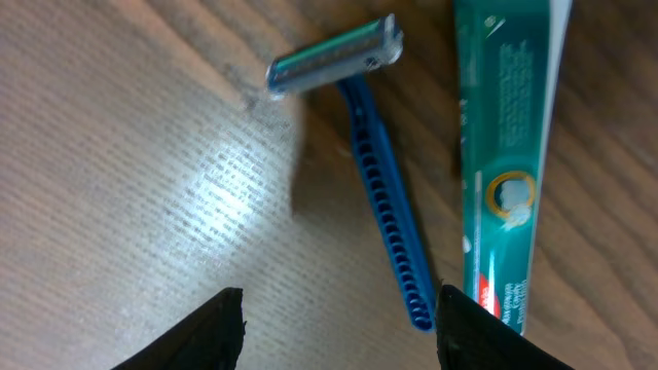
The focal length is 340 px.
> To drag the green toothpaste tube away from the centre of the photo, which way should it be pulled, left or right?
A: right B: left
A
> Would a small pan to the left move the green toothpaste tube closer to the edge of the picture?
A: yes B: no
A
